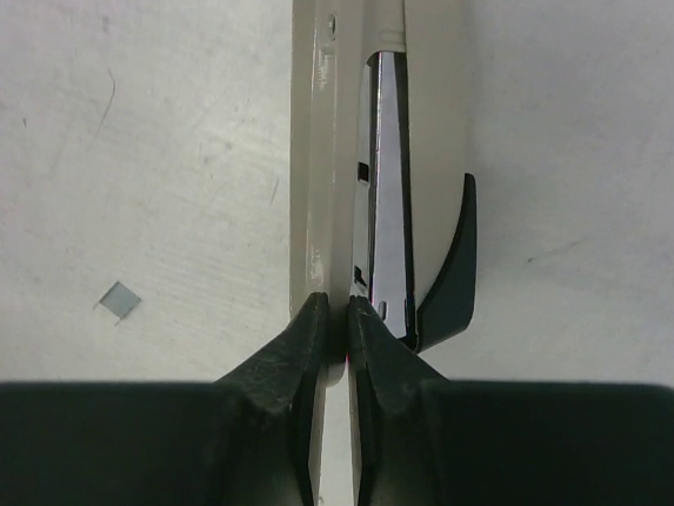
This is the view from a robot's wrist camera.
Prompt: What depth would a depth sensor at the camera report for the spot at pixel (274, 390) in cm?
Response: 7.4 cm

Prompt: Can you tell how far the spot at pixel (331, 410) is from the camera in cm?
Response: 23.0 cm

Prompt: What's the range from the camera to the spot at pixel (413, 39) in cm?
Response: 11.6 cm

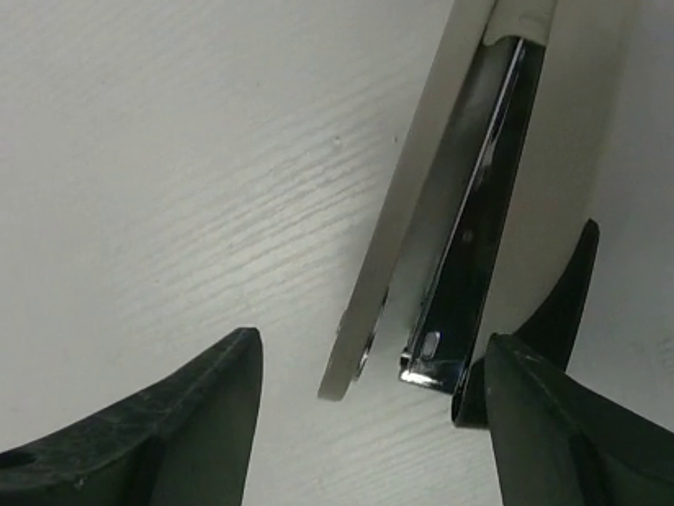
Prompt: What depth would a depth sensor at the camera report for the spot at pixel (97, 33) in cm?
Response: 19.4 cm

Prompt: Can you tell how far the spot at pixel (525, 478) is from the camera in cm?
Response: 10.4 cm

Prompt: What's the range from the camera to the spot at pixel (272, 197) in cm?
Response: 19.4 cm

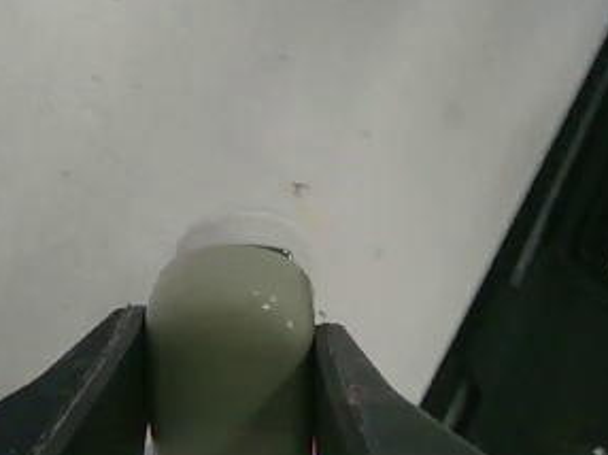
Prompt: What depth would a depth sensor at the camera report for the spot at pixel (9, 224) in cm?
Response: 31.7 cm

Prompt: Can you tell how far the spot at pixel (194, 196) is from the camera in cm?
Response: 35.5 cm

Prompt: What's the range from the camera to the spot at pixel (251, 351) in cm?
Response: 13.3 cm

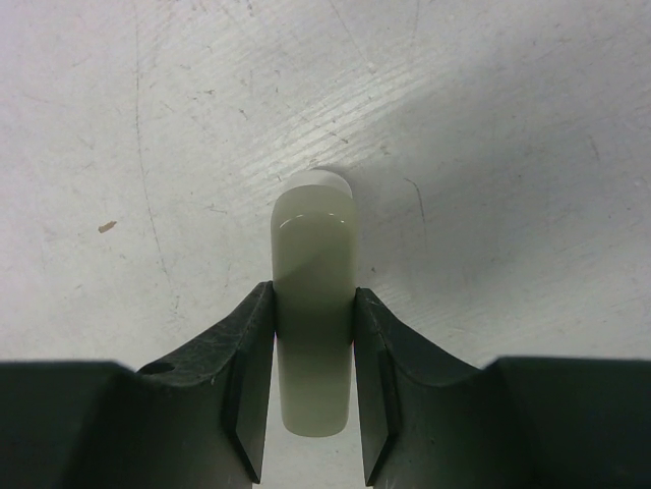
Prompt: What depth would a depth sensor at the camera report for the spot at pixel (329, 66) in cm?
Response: 16.3 cm

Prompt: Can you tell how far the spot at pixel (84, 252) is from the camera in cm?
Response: 21.3 cm

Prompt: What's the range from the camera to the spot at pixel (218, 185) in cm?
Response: 18.7 cm

